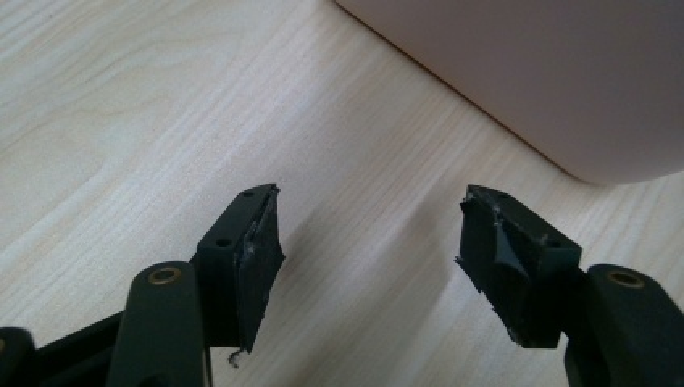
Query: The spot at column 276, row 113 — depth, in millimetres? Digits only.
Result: 130
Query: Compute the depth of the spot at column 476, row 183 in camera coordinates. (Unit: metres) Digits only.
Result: 0.127
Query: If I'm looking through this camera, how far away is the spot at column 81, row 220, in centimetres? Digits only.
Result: 11.7
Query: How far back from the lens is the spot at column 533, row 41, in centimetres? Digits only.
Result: 9.5
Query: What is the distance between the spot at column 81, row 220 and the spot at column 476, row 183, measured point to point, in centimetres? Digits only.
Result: 13.8
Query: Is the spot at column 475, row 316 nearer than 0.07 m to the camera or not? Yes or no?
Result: no
